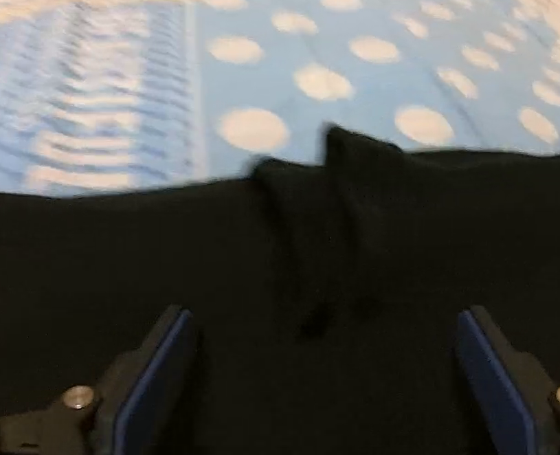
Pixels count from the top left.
Operator: Need depth of the black pants at (214, 282) from the camera. [mm]
Robot: 128
Operator: How far away from the viewer does point (424, 249) sit (mm)?
Robot: 144
Operator: I wonder if point (119, 157) is further away from the camera than point (409, 344).
Robot: yes
Operator: Quick one: depth of point (258, 433) (mm)?
Robot: 110
Operator: Find the distance between point (63, 16) and the camera. [mm]
Robot: 241
Operator: What is the distance between the camera and point (14, 146) (mm)?
Robot: 169
